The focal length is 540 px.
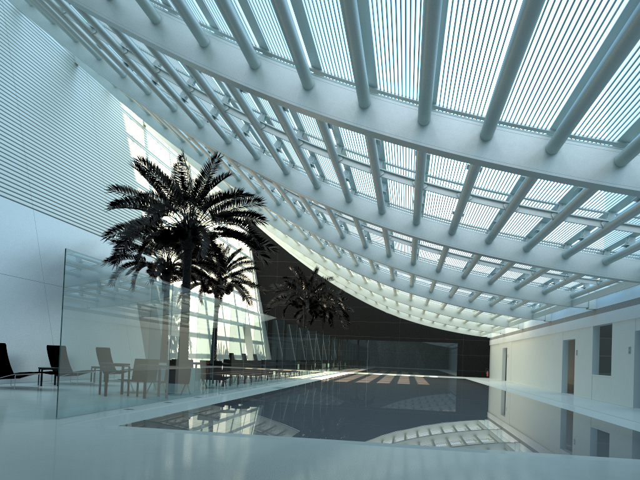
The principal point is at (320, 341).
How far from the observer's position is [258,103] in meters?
11.5

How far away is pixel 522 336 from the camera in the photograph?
31.5 m

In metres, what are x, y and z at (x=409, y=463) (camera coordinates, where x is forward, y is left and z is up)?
(5.94, -0.98, -1.33)

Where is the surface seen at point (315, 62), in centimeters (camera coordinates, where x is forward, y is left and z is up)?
(843, 7, 432)

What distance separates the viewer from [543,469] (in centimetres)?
589

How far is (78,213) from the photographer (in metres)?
20.9

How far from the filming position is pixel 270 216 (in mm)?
27565

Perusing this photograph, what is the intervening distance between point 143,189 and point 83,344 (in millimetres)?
20381

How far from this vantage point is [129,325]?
1045 centimetres

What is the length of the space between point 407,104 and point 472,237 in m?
6.33

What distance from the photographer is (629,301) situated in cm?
1639

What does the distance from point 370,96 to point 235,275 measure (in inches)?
866

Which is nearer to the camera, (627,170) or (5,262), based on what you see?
(627,170)

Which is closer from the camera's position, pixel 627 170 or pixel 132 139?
pixel 627 170

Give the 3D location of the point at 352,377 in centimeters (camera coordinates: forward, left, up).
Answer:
(3284, -198, -219)

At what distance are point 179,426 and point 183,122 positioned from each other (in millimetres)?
10433

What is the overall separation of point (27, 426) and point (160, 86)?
11493 millimetres

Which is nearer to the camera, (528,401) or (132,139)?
(528,401)

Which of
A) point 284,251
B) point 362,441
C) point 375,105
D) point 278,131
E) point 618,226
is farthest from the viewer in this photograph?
point 284,251

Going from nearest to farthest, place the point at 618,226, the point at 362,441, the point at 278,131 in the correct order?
1. the point at 362,441
2. the point at 618,226
3. the point at 278,131

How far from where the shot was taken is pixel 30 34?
20.0 m

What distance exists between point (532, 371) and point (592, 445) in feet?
71.8

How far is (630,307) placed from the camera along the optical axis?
642 inches
